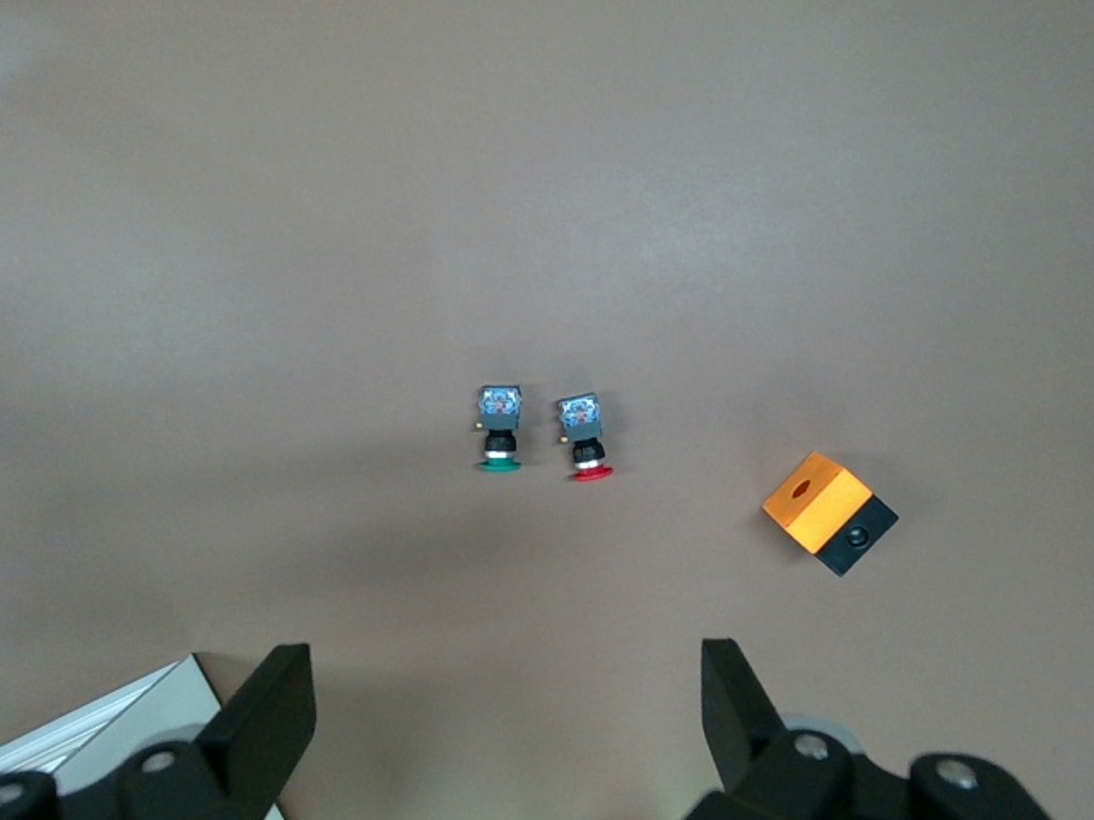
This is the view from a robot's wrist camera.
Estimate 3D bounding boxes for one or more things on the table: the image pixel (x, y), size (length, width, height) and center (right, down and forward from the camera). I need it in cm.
1. orange and black block: [821, 504]; [7.4, 7.2, 7.7]; [24.5, 8.6, 58.6] cm

